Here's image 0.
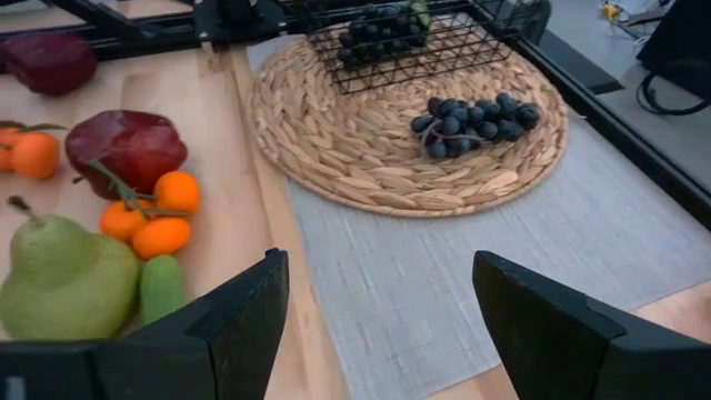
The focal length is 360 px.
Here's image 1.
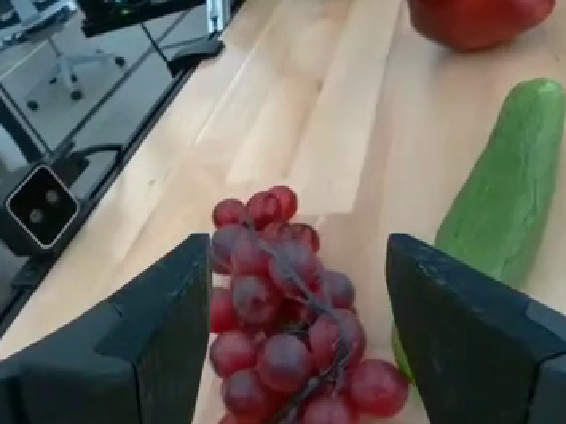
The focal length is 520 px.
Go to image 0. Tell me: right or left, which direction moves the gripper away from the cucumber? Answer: right
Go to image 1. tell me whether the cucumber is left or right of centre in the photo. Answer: right
